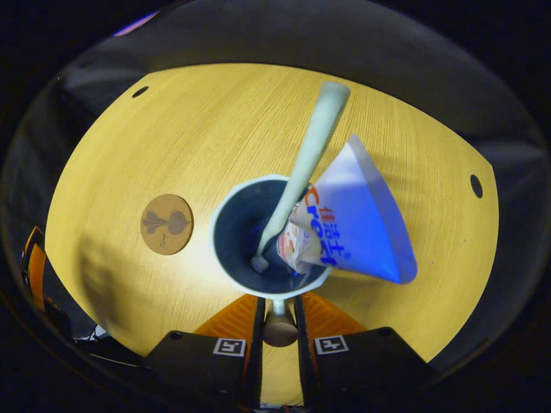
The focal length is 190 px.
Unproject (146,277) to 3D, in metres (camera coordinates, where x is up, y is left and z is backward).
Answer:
(-0.117, 0.193, -0.205)

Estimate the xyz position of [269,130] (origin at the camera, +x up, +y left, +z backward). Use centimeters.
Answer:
(13.2, 0.9, -26.0)

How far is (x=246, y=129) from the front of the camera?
10.31 inches

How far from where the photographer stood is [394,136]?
25.8 centimetres

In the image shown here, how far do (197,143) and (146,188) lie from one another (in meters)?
0.12

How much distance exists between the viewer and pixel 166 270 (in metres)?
0.21

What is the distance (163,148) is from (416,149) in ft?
1.48

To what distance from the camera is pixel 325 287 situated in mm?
202

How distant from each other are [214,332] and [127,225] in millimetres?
261

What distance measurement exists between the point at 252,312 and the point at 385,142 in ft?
1.06

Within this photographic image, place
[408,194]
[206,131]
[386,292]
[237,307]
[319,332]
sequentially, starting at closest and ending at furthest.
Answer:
[319,332], [237,307], [386,292], [408,194], [206,131]

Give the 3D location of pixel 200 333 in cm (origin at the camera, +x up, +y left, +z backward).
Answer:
(-7.4, 3.9, -6.7)

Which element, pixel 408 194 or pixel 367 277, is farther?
pixel 408 194

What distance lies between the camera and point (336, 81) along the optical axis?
11.62 inches

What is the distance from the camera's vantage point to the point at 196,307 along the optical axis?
0.20m

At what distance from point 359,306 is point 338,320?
151mm

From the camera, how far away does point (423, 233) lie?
0.21 metres

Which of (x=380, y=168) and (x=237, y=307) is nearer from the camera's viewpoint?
(x=237, y=307)

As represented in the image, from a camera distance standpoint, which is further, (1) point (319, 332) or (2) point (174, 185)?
(2) point (174, 185)

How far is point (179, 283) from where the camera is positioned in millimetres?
204

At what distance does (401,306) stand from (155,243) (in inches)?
14.74

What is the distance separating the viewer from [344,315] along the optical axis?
88 millimetres

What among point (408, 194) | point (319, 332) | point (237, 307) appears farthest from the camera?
point (408, 194)
